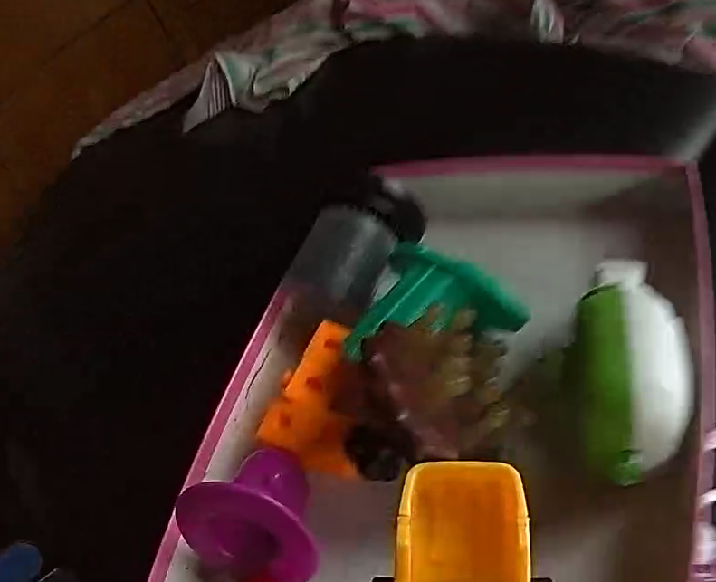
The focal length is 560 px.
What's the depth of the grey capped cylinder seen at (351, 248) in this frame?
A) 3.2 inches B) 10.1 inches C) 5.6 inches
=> B
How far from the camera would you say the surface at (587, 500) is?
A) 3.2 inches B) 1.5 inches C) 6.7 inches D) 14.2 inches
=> C
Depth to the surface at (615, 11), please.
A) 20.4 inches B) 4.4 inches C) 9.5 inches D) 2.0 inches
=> A
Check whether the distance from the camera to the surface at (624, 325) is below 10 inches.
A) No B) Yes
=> B
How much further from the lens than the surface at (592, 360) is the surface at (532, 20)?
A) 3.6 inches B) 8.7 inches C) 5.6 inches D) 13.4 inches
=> D
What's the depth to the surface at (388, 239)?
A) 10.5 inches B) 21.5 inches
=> A
